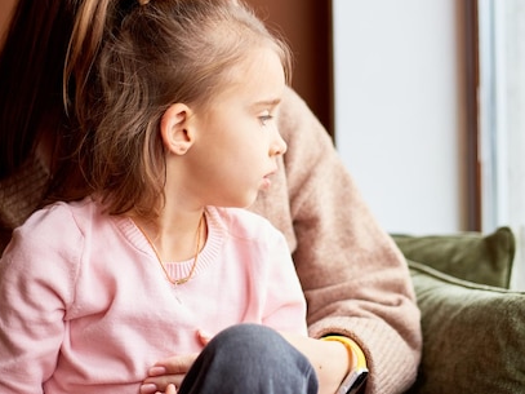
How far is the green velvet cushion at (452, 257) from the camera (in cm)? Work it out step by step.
Endpoints: (395, 243), (514, 236)
True size ~ 13.3 cm
Size in the image = sqrt((514 - 395)**2 + (243 - 236)**2) = 119 px
Focal length ~ 1850 px
Distance from the camera = focal length * true size / size in the image = 1850 * 13.3 / 119 = 206.8 cm
